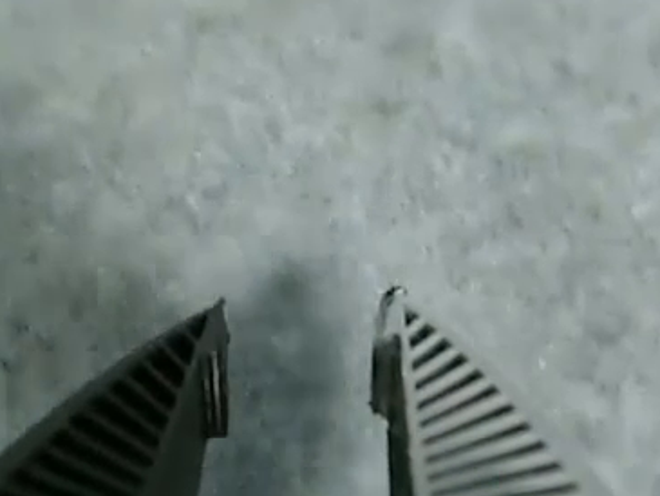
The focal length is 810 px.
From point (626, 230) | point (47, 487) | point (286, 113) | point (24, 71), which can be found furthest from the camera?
point (24, 71)

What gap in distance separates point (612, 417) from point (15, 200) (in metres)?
0.13

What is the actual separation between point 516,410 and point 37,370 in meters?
0.11

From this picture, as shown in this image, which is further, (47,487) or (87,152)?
(87,152)

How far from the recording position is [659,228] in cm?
15.1

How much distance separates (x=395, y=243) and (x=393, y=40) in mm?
46

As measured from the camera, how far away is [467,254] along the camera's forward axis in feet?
0.51

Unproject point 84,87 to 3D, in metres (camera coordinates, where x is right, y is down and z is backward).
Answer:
(-0.059, -0.038, -0.190)

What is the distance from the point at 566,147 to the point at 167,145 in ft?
0.28

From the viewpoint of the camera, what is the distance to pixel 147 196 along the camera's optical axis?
177 mm

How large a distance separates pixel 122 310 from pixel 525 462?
10.1 centimetres

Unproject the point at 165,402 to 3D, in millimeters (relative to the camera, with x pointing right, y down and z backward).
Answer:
(-22, 21, -112)

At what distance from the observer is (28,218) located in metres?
0.18

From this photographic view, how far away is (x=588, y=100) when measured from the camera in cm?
16.1

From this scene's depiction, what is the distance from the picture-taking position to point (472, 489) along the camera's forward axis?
90 millimetres

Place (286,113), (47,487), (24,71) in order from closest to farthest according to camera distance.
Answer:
(47,487), (286,113), (24,71)

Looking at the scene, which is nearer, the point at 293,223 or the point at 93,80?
the point at 293,223

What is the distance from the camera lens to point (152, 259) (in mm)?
172

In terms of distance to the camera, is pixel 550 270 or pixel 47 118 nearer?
pixel 550 270

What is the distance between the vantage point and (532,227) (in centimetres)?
15.6

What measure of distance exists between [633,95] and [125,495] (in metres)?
0.12

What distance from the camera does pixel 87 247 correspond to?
0.579 ft

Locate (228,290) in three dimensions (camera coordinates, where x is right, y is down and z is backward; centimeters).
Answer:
(-2.1, 0.9, -16.6)
